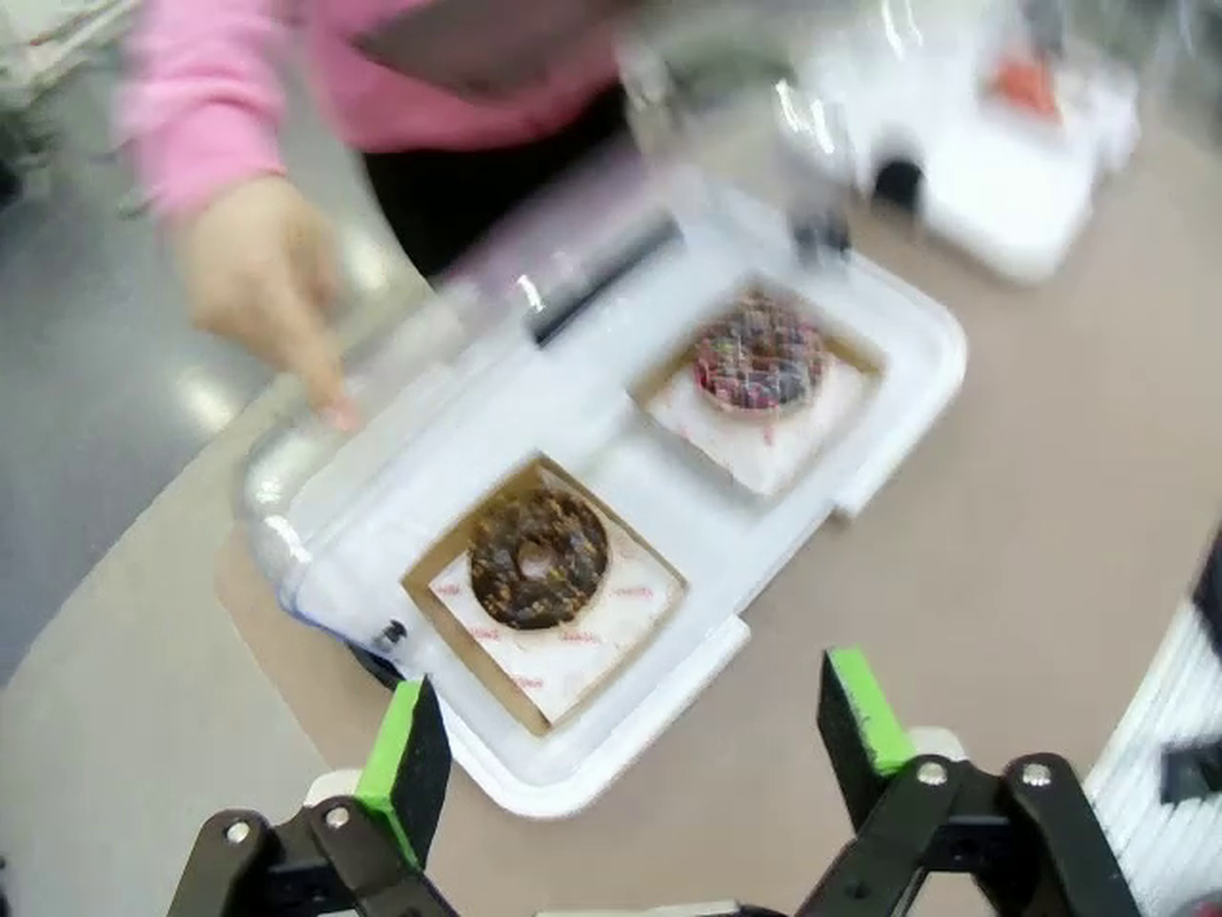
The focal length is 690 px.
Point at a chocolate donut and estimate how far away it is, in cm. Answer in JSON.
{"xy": [537, 543], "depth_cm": 43.6}
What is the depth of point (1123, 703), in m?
0.36
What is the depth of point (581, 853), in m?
0.38
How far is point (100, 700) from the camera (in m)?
1.39
